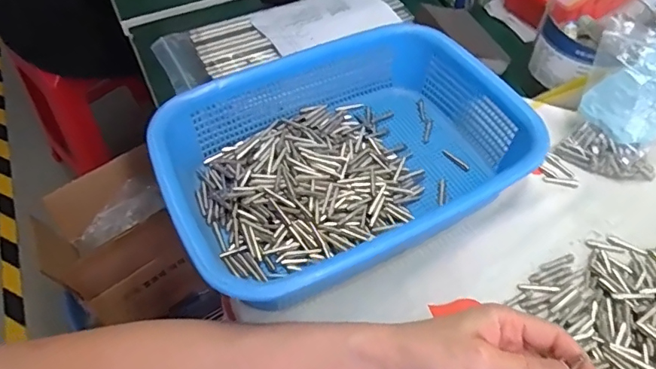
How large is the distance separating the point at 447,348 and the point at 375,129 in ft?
0.780

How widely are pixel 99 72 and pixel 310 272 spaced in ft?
3.315

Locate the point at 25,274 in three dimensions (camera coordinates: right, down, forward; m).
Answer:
(-0.739, 0.218, 1.209)

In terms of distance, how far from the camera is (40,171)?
139.8 centimetres

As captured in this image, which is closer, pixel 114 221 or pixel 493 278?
pixel 493 278

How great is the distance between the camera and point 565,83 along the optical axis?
1.496 feet

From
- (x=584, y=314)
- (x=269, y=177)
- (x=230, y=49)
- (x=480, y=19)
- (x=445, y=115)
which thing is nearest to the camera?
(x=584, y=314)

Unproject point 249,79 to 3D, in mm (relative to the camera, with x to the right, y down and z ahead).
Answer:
(-68, -92, 418)

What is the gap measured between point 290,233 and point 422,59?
0.722 ft

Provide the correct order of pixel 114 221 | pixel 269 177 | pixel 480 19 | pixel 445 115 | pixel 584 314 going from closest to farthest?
pixel 584 314 → pixel 269 177 → pixel 445 115 → pixel 480 19 → pixel 114 221

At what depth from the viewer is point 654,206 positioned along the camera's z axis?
0.419m

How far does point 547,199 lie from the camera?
0.420m

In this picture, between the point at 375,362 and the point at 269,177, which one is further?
the point at 269,177

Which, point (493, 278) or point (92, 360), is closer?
point (92, 360)

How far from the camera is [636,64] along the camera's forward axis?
39.3 cm

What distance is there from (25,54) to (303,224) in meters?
0.895

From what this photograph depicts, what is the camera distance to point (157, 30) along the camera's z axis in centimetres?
59.2

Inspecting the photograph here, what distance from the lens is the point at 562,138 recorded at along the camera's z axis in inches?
17.94

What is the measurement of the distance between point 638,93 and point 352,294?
0.953ft

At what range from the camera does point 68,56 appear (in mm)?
1029

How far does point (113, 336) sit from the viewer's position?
308 mm

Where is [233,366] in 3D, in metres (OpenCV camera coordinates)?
(-0.056, 0.109, 0.299)

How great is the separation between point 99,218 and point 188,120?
0.530 m
